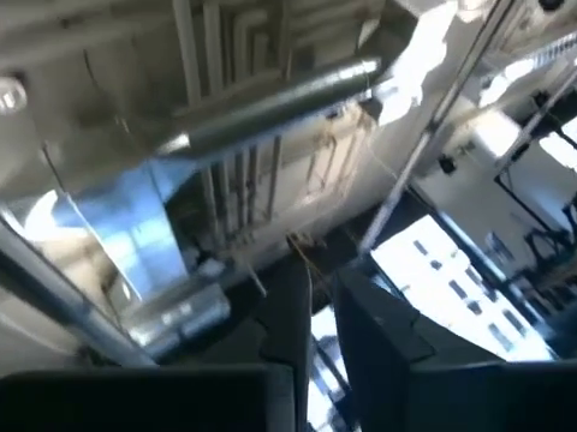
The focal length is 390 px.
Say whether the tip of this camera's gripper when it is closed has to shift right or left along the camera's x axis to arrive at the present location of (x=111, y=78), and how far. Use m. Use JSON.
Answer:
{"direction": "left", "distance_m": 0.885}

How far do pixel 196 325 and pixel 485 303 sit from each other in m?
3.080

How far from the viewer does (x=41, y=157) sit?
1.984 meters

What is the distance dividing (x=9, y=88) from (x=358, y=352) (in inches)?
82.74

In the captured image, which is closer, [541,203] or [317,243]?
[541,203]

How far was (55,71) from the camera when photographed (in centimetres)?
175.5

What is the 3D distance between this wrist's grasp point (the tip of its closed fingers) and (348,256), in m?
4.759

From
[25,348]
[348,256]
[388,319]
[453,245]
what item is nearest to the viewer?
[388,319]

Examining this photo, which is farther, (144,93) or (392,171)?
(392,171)

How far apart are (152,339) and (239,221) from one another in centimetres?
151.8

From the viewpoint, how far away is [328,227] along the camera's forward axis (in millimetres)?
4906

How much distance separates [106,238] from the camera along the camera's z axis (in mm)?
2348

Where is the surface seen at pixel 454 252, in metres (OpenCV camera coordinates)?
(1.858, 0.409, 4.331)

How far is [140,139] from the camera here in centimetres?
209.7

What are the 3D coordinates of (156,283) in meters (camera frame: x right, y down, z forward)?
(-1.049, 0.542, 3.127)

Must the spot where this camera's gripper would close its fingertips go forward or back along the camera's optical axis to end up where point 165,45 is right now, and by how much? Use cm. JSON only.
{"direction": "forward", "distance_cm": 184.8}

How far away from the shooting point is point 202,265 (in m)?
3.504

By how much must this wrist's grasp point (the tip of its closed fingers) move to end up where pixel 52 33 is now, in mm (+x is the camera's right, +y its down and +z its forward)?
(-1012, -794, 1542)

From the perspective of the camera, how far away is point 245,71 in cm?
235.7

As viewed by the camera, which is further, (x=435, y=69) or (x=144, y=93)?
(x=435, y=69)

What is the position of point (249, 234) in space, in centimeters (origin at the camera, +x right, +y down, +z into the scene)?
(-39.4, 18.9, 397.6)

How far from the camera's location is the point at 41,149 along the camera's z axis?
197.3cm

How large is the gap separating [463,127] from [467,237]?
125.5 cm

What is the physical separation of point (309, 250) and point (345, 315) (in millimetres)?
4893

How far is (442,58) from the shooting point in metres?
2.993

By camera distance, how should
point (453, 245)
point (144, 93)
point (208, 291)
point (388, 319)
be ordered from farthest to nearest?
point (453, 245) → point (208, 291) → point (144, 93) → point (388, 319)

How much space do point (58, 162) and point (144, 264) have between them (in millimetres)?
1061
